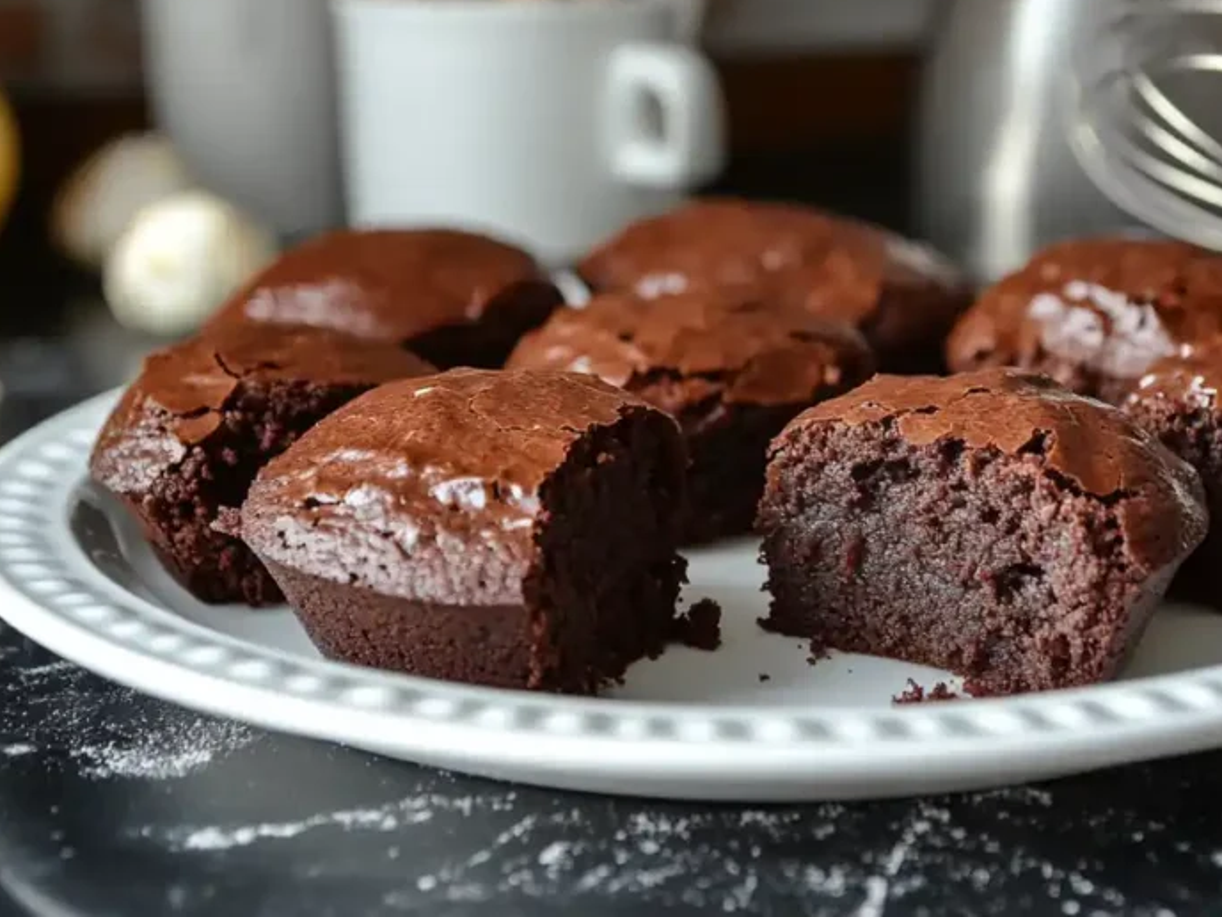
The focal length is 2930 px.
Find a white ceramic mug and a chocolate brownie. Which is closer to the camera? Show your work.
White ceramic mug: pixel (526, 109), depth ≈ 75.7 cm
Chocolate brownie: pixel (482, 530), depth ≈ 51.9 cm
Compare the depths: 51.9 < 75.7
Answer: chocolate brownie
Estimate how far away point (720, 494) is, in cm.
59.3
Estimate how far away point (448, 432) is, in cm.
53.4
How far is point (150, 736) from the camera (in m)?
0.52
